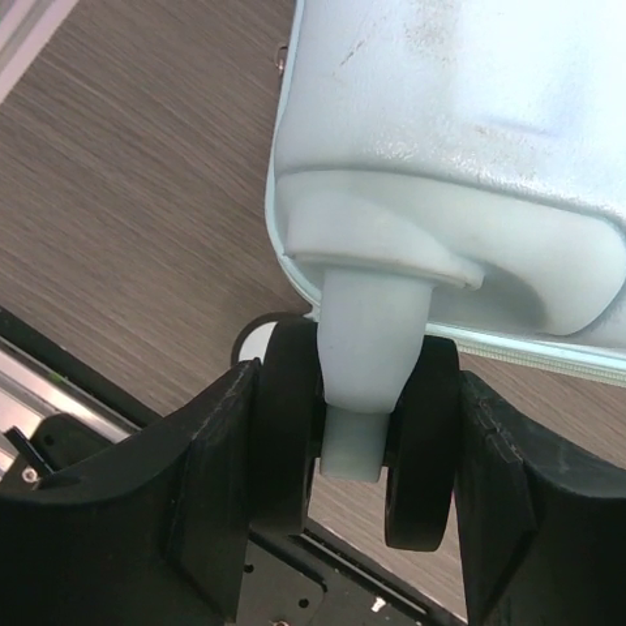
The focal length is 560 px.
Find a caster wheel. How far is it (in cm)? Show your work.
Position in the image: (424, 429)
Edge pixels: (409, 549), (439, 338)
Size in pixels = sqrt((439 - 409)^2 + (549 - 338)^2) = 213 px
Real size ≈ 4.9 cm
Depth = focal length * real size / size in pixels = 560 * 4.9 / 213 = 12.9 cm
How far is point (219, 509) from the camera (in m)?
0.11
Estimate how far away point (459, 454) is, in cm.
12.5
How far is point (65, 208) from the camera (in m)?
0.34
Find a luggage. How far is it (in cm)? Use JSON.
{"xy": [604, 196], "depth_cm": 10.5}
